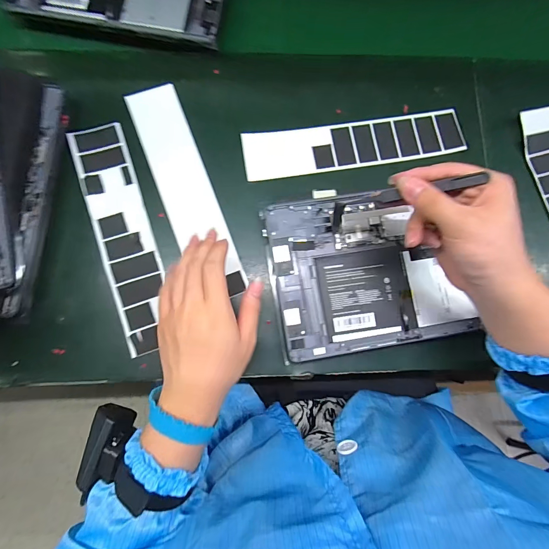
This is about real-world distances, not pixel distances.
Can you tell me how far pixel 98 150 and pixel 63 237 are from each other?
0.11 meters

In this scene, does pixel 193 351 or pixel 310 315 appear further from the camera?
pixel 310 315

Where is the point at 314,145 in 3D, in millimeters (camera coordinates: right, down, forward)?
(48, -155, 394)

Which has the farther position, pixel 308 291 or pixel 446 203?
pixel 308 291

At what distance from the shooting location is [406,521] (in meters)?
0.20

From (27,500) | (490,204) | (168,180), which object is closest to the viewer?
(490,204)

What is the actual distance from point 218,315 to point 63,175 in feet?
0.84

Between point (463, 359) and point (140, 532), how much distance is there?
35.1cm

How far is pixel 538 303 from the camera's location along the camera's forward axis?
253 mm

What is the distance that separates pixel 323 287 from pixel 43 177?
12.62 inches

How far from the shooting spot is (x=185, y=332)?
275 millimetres

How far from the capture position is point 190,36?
388mm

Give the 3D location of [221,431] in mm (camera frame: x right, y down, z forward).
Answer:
(-74, 219, 452)

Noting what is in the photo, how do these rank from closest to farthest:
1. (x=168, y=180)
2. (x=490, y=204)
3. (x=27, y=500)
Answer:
1. (x=490, y=204)
2. (x=168, y=180)
3. (x=27, y=500)

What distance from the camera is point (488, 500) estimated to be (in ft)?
0.68

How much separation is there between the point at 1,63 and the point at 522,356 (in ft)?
1.85

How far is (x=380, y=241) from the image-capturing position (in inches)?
13.99

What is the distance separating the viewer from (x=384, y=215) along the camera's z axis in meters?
0.36

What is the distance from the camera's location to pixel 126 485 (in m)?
0.27

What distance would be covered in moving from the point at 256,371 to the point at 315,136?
0.29m

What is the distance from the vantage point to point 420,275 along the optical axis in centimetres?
35.4

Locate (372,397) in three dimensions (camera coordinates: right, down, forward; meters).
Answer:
(0.123, 0.155, 0.410)

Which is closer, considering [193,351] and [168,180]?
[193,351]
